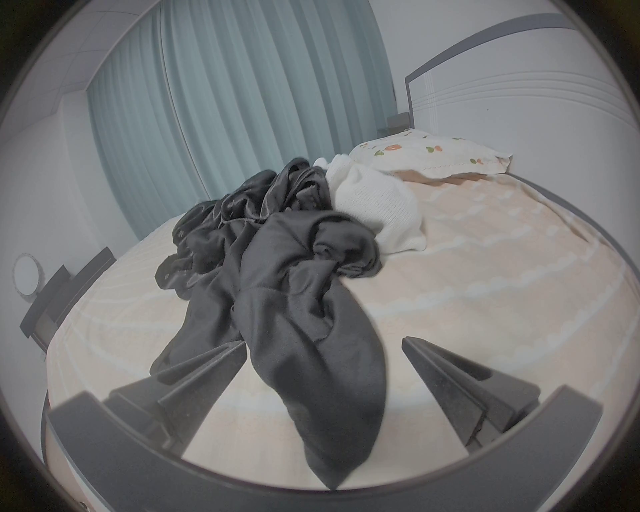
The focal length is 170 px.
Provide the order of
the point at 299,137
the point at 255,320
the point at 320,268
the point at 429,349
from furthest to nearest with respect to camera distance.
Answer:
the point at 299,137 → the point at 320,268 → the point at 255,320 → the point at 429,349

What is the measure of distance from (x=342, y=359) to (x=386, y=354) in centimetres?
3.5

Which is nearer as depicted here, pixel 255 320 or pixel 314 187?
pixel 255 320

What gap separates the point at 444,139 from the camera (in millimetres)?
378

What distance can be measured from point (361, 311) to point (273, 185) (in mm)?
201

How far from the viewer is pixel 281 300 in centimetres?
14.6

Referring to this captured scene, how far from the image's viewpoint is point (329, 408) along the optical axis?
8.5 centimetres

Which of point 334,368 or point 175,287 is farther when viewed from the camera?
point 175,287

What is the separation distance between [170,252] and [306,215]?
0.54m

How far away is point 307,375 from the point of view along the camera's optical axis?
0.335 feet

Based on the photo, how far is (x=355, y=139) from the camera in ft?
3.83

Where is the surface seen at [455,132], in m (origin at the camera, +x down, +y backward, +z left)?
(-0.463, -0.451, -0.513)

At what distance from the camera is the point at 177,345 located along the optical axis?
0.445 feet

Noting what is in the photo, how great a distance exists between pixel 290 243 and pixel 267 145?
52.82 inches

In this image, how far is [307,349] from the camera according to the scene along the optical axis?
0.12m

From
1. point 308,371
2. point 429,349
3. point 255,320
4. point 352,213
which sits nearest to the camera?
point 429,349

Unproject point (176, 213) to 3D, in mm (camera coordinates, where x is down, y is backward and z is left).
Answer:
(-469, -1538, 1580)

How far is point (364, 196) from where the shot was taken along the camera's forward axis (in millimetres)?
193

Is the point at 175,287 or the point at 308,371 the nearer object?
the point at 308,371

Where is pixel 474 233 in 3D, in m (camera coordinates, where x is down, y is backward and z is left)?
(-0.033, -0.194, -0.222)

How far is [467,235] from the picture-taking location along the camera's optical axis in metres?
0.20

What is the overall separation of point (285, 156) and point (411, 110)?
3.043 feet

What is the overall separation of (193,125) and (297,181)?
165.9 cm
